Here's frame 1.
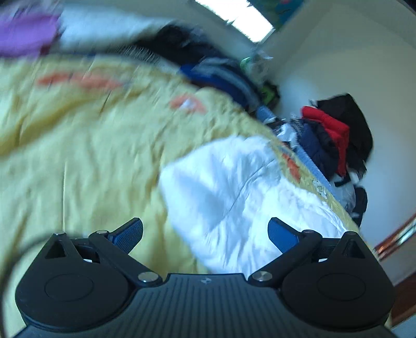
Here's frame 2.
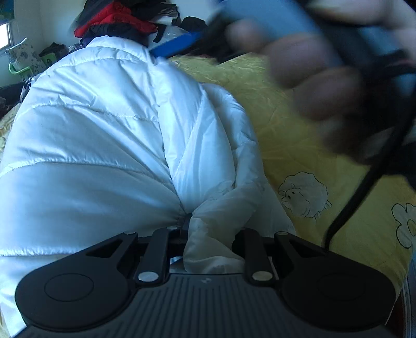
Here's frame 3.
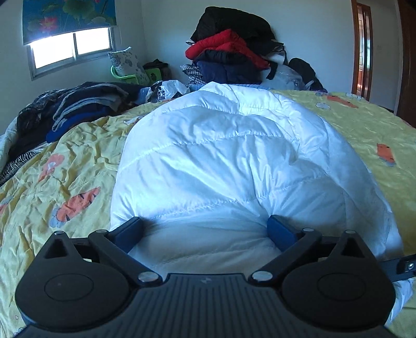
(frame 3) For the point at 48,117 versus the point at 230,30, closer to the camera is the point at 48,117.
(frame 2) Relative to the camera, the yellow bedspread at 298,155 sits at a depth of 10 inches.
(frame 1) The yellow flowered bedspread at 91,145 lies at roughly 8 inches from the camera.
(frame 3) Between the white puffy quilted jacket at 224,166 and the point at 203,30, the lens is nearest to the white puffy quilted jacket at 224,166.
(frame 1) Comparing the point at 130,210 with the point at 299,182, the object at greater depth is the point at 299,182.
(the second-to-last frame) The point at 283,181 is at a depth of 9 inches.
